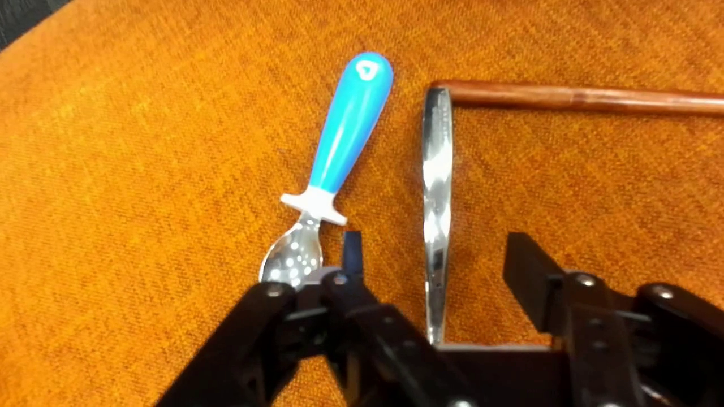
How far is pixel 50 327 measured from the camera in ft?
0.696

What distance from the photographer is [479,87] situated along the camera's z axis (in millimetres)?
187

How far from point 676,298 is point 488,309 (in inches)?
3.00

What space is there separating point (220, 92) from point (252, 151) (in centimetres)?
3.8

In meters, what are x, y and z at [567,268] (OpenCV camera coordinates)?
(0.087, 0.027, 0.177)

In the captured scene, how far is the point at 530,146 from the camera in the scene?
0.188 meters

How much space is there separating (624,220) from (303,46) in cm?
17.2

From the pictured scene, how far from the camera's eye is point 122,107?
22.6 centimetres

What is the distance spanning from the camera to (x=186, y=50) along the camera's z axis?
22.6cm

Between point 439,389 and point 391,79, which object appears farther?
point 391,79

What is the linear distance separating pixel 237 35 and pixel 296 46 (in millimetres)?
34

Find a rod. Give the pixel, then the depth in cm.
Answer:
(589, 96), 18.0 cm

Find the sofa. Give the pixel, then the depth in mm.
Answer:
(170, 141), 218 mm

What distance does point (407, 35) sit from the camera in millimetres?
207

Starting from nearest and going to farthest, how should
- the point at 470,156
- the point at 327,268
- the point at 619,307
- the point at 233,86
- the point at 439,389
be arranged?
the point at 439,389 < the point at 619,307 < the point at 327,268 < the point at 470,156 < the point at 233,86

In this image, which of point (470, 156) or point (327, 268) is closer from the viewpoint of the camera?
point (327, 268)

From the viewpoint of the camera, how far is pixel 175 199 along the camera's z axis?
8.36 inches

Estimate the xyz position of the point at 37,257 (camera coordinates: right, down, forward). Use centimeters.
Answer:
(-17.1, 2.7, 22.0)

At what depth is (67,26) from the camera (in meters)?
0.245
